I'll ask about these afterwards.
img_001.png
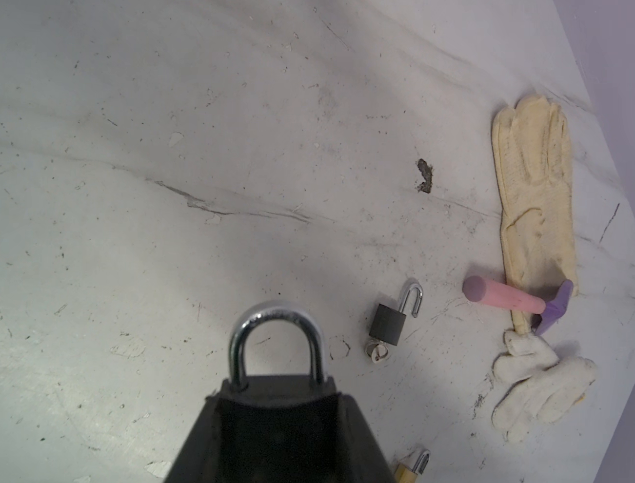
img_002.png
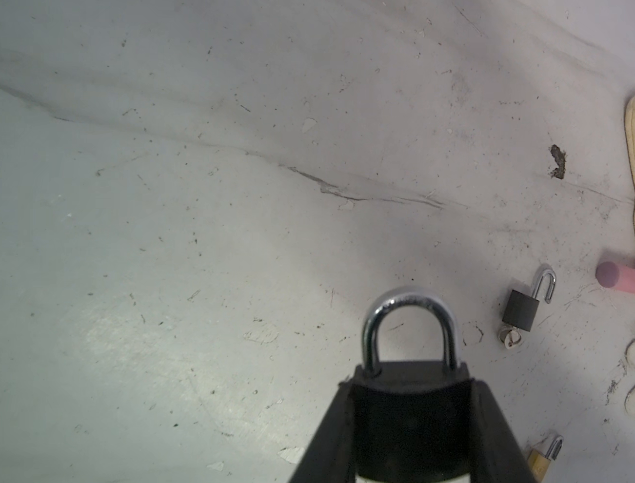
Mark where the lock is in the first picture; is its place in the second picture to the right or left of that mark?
right
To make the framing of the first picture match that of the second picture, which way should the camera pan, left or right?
left
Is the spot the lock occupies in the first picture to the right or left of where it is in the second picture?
left
